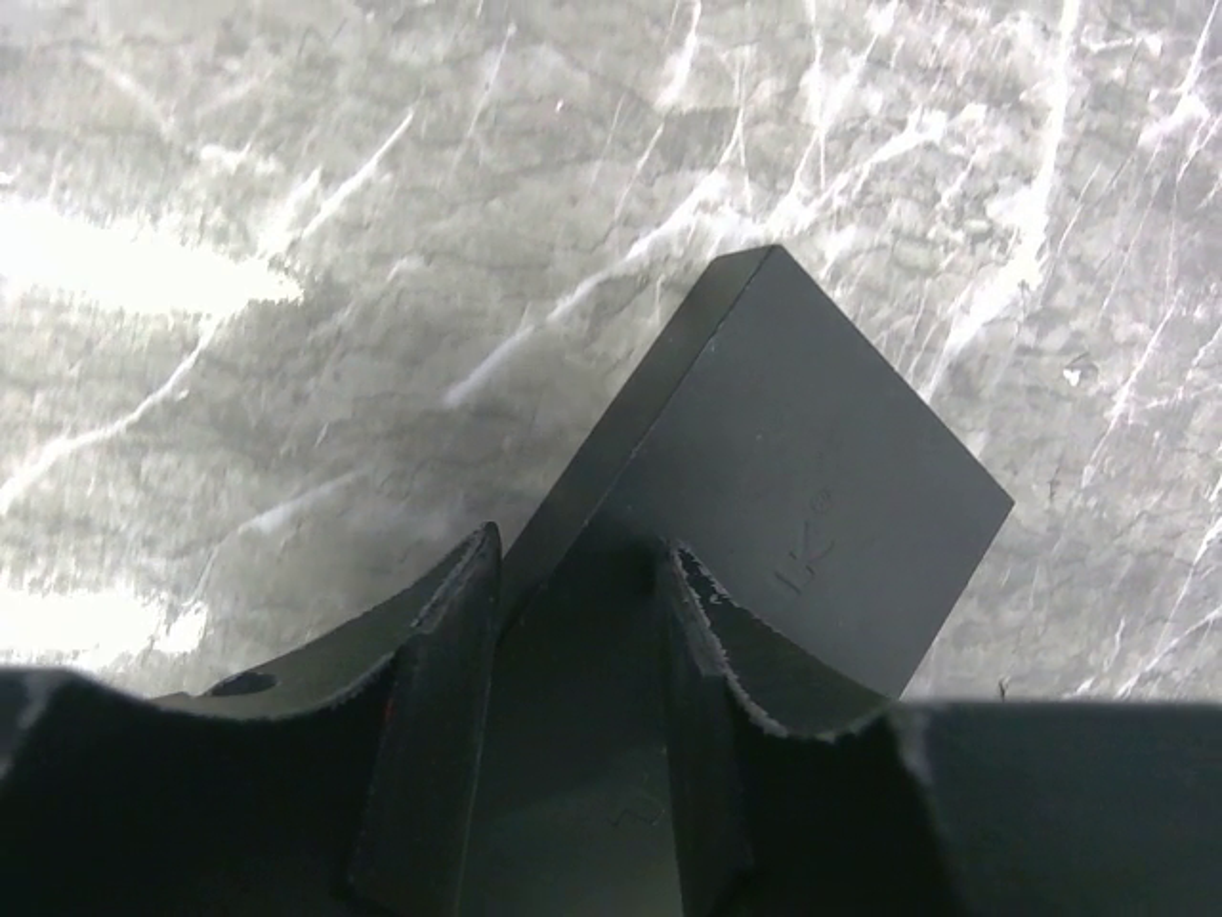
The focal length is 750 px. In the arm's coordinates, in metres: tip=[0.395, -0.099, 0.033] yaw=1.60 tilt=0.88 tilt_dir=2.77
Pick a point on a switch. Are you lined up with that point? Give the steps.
Switch: at (821, 478)
Where the gripper would land, going straight down: (578, 552)
Gap right in the image: about 0.054 m
Gap up in the image: about 0.013 m
Image right, in the arm's axes = (cos(yaw), sin(yaw)) = (cos(1.60), sin(1.60)) = (-0.029, 1.000)
Image up, in the arm's axes = (-sin(yaw), cos(yaw)) = (-1.000, -0.029)
Move = gap right * image right + gap up * image up = 0.054 * (-0.029, 1.000) + 0.013 * (-1.000, -0.029) = (-0.015, 0.054) m
Target = tip + move = (0.395, -0.099) + (-0.015, 0.054) = (0.380, -0.045) m
Length of the move = sqrt((-0.015)^2 + 0.054^2) = 0.056 m
Lined up (within 0.02 m)? 0.056 >= 0.02, so no
